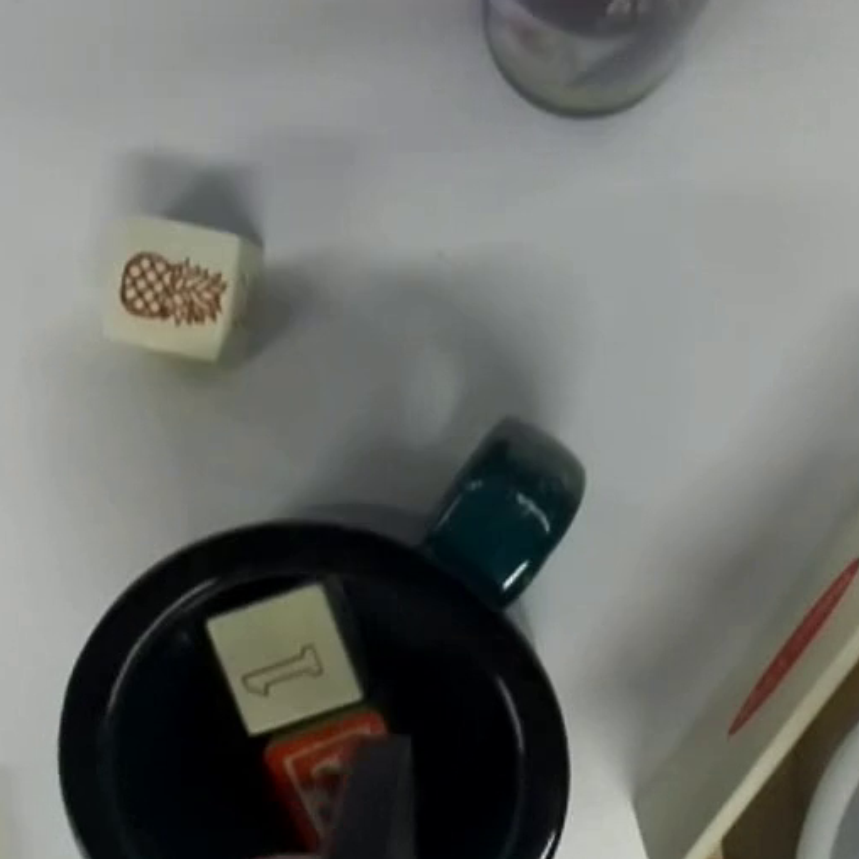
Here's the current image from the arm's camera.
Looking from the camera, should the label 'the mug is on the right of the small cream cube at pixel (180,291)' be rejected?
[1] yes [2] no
2
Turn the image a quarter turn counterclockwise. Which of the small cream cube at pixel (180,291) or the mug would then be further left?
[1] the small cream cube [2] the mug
1
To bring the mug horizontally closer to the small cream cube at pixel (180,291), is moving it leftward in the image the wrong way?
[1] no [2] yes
1
